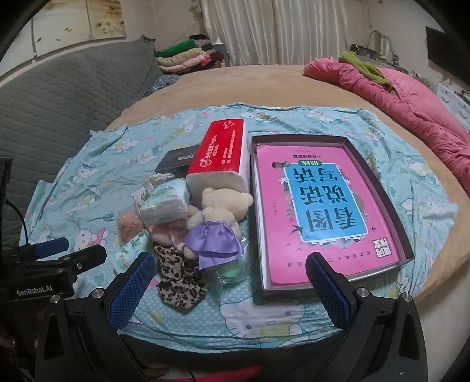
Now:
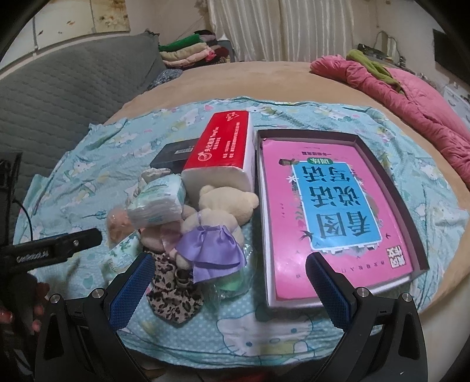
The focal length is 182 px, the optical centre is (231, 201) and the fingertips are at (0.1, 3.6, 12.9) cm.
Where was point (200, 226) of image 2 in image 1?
[203, 222]
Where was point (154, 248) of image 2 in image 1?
[164, 243]
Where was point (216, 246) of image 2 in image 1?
[218, 238]
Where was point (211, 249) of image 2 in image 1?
[214, 241]
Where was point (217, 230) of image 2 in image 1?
[218, 225]
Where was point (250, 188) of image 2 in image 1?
[245, 189]
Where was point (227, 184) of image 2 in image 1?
[225, 186]
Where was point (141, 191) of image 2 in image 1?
[151, 194]
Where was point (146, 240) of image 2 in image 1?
[156, 236]
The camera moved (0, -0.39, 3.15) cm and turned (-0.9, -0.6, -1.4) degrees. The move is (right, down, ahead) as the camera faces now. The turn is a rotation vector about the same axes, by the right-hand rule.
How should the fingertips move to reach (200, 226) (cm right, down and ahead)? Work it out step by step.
Same point in image 1: (203, 222)
Lens distortion: small
Without the rotation = (203, 222) rotated by (0.9, 0.6, 1.4) degrees = (205, 218)
Disparity in y = 218 − 226 = -8 px, too small to triangulate
Depth by eye ≈ 15.9 cm
Right of the camera = (x − centre x) × depth / focal length = (200 − 231) × 15.9 / 182 = -2.7 cm
Down from the camera = (y − centre y) × depth / focal length = (226 − 201) × 15.9 / 182 = 2.2 cm
From the fingertips = (right, down, depth) − fingertips = (-2.7, 2.2, 15.9) − (0.1, 3.6, 12.9) = (-2.8, -1.4, 3.0) cm
Would closing now pinch that exact spot? no
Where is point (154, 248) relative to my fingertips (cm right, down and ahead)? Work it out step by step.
Same point in image 1: (164, 243)
Lens distortion: too large to triangulate
Depth by eye ≈ 16.8 cm
Right of the camera ≈ -7.8 cm
Down from the camera ≈ 4.8 cm
From the fingertips = (right, down, depth) − fingertips = (-7.8, 4.8, 16.8) − (0.1, 3.6, 12.9) = (-7.9, 1.2, 3.9) cm
Would closing now pinch that exact spot? no
